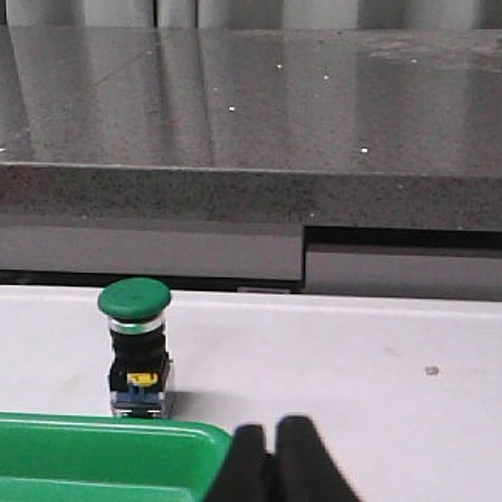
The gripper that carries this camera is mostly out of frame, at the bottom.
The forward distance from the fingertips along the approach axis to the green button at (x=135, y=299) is 26.7 centimeters.
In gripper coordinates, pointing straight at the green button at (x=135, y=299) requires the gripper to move down.
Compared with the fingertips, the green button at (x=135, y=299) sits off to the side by 7.3 centimeters to the left.
